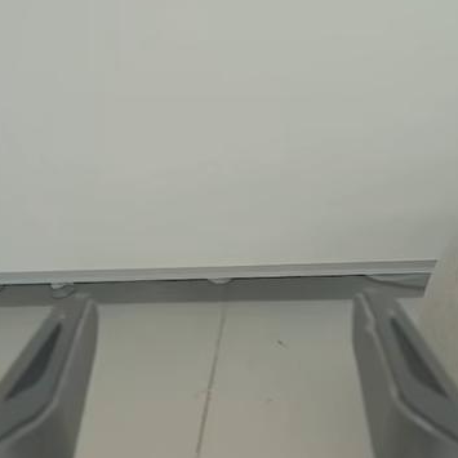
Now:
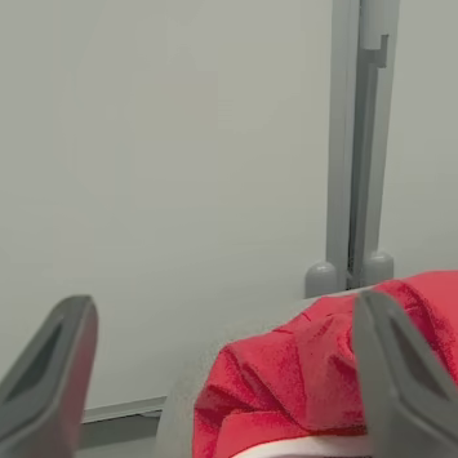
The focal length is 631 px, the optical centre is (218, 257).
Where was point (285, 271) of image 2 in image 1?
out of view
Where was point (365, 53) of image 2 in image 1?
out of view
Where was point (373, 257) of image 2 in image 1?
out of view
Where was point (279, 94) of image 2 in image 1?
out of view
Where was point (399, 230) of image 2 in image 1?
out of view
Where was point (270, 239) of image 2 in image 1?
out of view
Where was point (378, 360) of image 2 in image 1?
on the gripper
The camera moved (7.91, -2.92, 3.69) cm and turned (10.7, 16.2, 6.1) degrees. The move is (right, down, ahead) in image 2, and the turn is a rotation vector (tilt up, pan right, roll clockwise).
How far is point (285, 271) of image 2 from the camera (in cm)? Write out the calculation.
Same point in image 1: out of view, so can't triangulate
Estimated depth ~ 78.4 cm
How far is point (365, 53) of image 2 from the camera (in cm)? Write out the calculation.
Same point in image 1: out of view, so can't triangulate
Estimated depth ~ 68.8 cm
